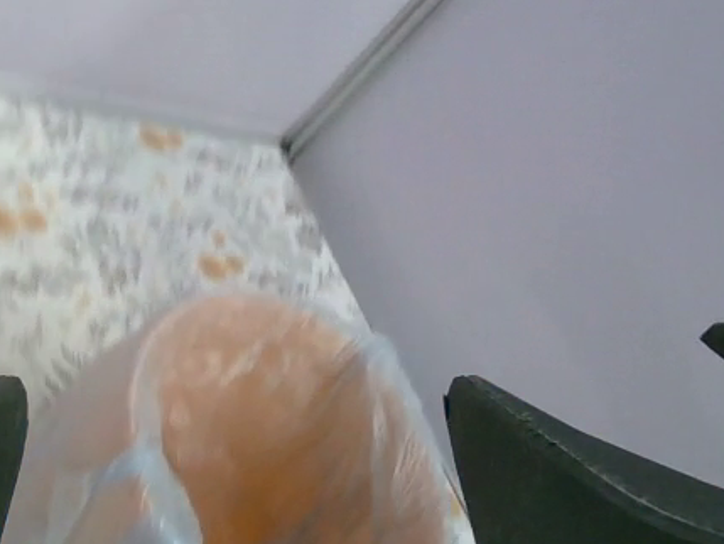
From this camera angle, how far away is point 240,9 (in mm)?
888

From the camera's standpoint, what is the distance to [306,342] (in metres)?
0.51

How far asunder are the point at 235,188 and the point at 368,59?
0.948ft

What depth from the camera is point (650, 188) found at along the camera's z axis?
0.89 m

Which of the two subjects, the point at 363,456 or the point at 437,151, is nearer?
the point at 363,456

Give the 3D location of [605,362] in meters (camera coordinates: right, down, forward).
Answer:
(0.286, 0.110, 0.922)

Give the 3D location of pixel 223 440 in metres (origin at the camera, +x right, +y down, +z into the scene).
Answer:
(-0.107, 0.129, 0.544)

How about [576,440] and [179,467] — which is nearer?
[576,440]

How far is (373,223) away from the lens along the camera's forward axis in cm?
110.8

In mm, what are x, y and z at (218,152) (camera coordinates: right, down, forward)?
(-205, -167, 1009)

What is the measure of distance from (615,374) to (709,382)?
9.9cm

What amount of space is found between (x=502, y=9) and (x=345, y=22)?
0.21 meters

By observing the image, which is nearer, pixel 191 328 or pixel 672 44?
pixel 191 328

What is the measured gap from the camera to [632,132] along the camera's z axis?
0.90m

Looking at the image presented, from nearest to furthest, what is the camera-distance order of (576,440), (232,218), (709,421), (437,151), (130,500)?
(576,440), (130,500), (709,421), (232,218), (437,151)

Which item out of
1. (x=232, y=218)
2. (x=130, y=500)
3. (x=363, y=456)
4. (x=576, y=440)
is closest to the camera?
(x=576, y=440)

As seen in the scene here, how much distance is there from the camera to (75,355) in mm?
645

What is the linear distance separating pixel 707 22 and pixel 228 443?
0.69 m

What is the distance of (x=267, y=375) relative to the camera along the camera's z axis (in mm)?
517

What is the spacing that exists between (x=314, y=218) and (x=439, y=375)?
291 mm

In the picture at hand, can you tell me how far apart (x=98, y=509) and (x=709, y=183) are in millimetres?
752

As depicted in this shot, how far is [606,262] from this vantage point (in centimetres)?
92.0

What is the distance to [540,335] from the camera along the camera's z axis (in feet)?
3.17
